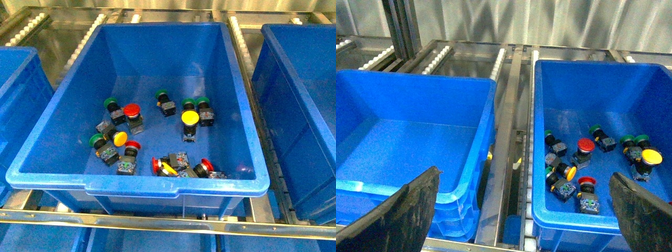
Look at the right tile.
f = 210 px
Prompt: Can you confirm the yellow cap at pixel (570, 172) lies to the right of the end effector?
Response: Yes.

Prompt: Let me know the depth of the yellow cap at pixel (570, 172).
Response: 48.4 cm.

